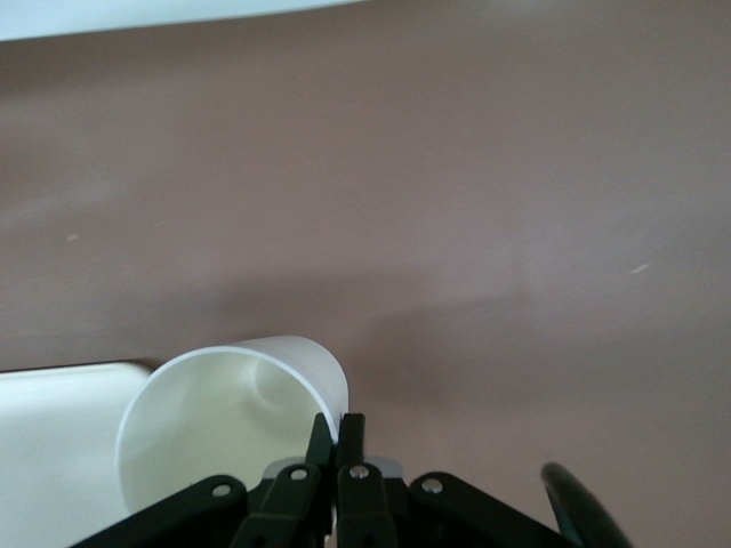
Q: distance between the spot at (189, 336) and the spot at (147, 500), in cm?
15.9 centimetres
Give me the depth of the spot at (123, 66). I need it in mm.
309 millimetres
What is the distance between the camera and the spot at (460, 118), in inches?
11.5 inches
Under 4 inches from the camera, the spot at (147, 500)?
Nope
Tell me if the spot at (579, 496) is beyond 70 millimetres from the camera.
Yep
